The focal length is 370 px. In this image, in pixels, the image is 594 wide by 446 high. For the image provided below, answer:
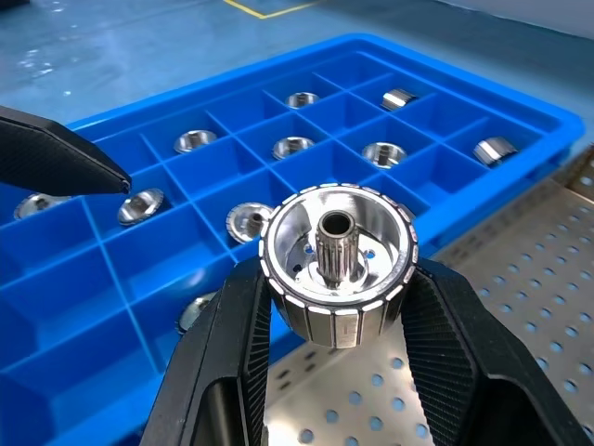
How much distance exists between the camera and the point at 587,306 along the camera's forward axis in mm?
224

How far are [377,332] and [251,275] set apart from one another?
0.032 meters

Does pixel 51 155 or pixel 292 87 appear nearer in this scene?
pixel 51 155

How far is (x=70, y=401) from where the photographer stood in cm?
18.7

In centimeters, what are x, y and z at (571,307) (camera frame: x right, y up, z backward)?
(17.3, -5.2, -22.4)

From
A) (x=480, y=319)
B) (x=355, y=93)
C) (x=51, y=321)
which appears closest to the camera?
(x=480, y=319)

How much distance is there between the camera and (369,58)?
0.366m

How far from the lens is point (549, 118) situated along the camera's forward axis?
0.846ft

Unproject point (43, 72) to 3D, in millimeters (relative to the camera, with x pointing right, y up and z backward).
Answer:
(-349, 213, -510)

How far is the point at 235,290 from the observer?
0.079 meters

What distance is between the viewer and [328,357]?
19.3 cm

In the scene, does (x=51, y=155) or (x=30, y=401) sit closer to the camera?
(x=51, y=155)

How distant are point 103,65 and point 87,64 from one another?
2.7 cm

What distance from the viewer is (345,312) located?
0.074 meters

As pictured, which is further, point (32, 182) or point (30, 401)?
point (30, 401)

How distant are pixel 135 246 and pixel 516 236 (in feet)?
0.849

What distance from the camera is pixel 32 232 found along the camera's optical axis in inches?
9.10

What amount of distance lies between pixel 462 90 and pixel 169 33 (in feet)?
1.593

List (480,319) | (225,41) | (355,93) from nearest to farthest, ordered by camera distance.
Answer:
(480,319) < (355,93) < (225,41)

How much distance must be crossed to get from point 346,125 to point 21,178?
0.277 m

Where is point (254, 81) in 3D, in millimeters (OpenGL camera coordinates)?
(-33, 128, -329)

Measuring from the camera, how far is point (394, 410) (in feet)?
0.613

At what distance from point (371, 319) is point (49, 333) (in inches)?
8.44
